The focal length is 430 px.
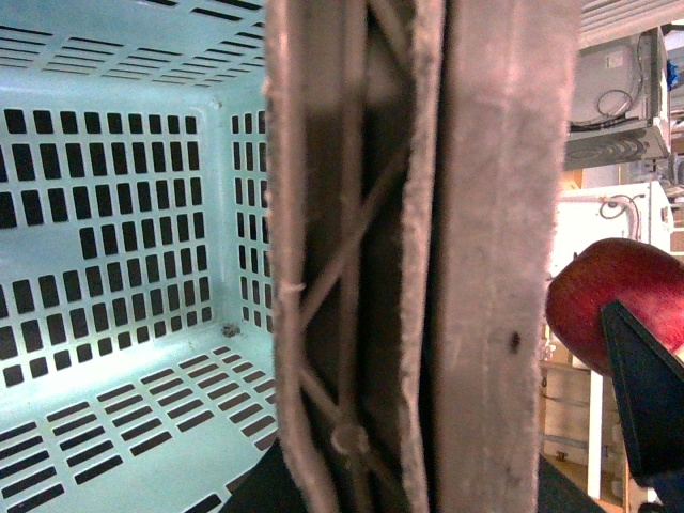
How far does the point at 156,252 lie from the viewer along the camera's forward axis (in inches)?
9.61

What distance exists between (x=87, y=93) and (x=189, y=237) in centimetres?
9.3

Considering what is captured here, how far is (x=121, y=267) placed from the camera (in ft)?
0.716

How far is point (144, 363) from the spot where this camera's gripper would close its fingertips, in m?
0.150

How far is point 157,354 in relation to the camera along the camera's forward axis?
21.4 centimetres

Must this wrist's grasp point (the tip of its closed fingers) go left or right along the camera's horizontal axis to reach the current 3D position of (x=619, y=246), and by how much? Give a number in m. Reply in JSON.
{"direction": "right", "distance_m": 0.115}

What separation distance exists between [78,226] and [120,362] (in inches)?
2.62

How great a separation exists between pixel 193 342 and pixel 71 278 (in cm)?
6.9

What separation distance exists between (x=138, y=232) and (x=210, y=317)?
0.062m

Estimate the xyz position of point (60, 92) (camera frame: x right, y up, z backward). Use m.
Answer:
(-0.130, 0.078, -0.196)

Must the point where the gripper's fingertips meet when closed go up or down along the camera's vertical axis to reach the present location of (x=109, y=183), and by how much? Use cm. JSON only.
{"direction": "up", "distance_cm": 6.2}

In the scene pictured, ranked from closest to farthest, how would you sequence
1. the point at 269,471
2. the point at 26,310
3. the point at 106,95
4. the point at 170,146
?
the point at 269,471, the point at 26,310, the point at 106,95, the point at 170,146

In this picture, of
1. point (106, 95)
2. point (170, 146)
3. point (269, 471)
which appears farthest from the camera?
point (170, 146)

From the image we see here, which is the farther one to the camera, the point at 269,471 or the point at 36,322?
the point at 36,322

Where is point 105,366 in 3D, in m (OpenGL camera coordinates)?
(-0.109, -0.049, -0.195)

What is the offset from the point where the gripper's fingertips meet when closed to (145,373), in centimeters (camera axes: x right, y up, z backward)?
(-10.1, -3.2, -9.8)

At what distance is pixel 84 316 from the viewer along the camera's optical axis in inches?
7.45

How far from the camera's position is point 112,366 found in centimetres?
19.7

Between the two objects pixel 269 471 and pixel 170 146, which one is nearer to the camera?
pixel 269 471

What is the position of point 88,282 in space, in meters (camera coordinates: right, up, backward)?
(-0.116, -0.010, -0.193)

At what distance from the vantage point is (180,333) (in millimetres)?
230

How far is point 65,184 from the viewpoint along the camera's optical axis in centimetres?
19.5

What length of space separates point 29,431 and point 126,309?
0.076 metres

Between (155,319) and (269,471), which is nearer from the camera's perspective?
(269,471)

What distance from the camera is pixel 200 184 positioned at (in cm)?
27.1

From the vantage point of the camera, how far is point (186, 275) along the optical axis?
251 mm

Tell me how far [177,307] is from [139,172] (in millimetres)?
80
